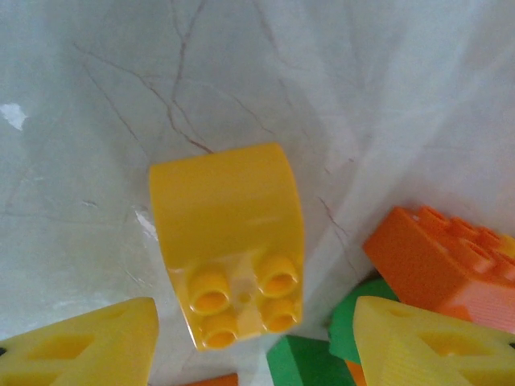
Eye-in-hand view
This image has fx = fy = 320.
Looking from the bottom of the picture upward, is the green block located at (299, 361) seen later than the orange long brick located at (444, 265)? Answer: no
If the two were slid sideways, each keeping its distance from the camera, until they overlapped in the picture, which of the orange long brick located at (444, 265) or the green block located at (299, 361) would be on top? Answer: the orange long brick
A vertical partition drawn in the image halfway between the orange long brick located at (444, 265) and the green block located at (299, 361) splits the picture in two. Which part holds the green block located at (299, 361): right or left? Answer: left
